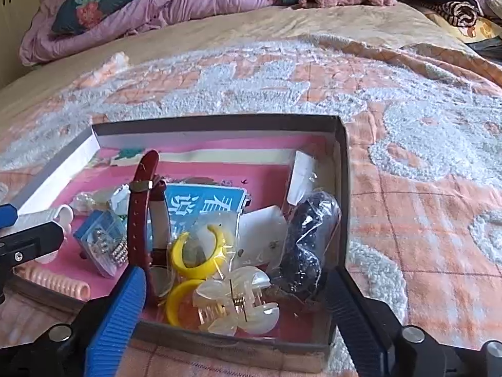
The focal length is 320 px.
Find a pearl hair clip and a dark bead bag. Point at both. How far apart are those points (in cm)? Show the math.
Pearl hair clip: at (239, 305), depth ≈ 15.2 cm
Dark bead bag: at (306, 239), depth ≈ 17.6 cm
Difference in the image plane ≈ 4.9 cm
Depth difference = 17.6 - 15.2 = 2.4 cm
Distance = sqrt(difference in the image plane^2 + depth difference^2) = sqrt(4.9^2 + 2.4^2) = 5.5 cm
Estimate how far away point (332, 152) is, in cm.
28.3
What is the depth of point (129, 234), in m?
0.182
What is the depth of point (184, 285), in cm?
18.0
